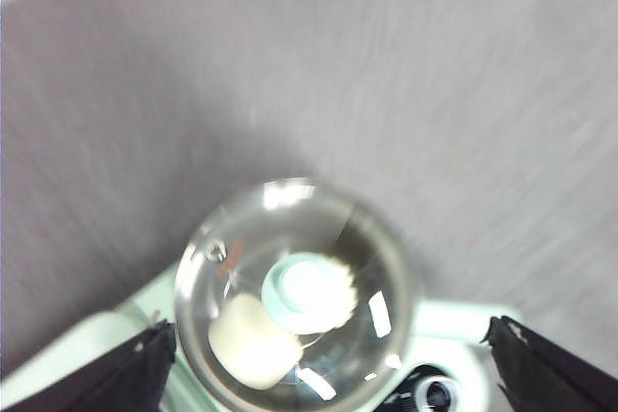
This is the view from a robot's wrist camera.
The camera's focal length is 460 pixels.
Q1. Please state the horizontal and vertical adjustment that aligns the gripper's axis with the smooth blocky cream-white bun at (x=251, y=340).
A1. left 5.5 cm, down 10.8 cm

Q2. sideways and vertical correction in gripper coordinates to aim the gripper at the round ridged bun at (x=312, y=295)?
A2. left 1.3 cm, down 5.8 cm

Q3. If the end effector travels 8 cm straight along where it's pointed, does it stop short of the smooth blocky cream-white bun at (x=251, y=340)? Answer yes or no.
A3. yes

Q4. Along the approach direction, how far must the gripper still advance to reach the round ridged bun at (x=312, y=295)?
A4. 12.1 cm

